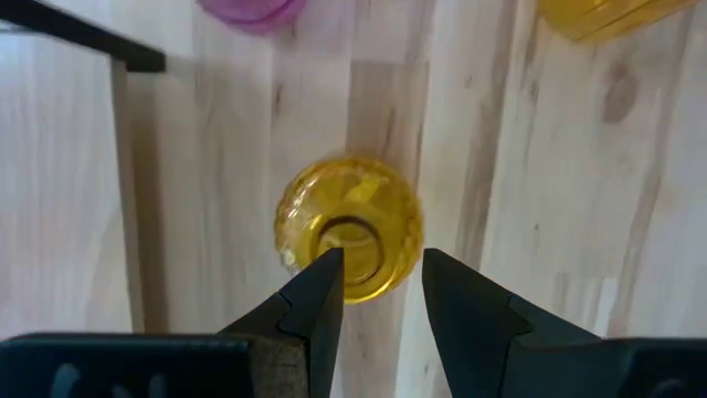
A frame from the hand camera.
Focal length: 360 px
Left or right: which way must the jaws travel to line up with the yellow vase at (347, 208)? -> Left
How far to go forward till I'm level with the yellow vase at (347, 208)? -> Around 1.7 centimeters
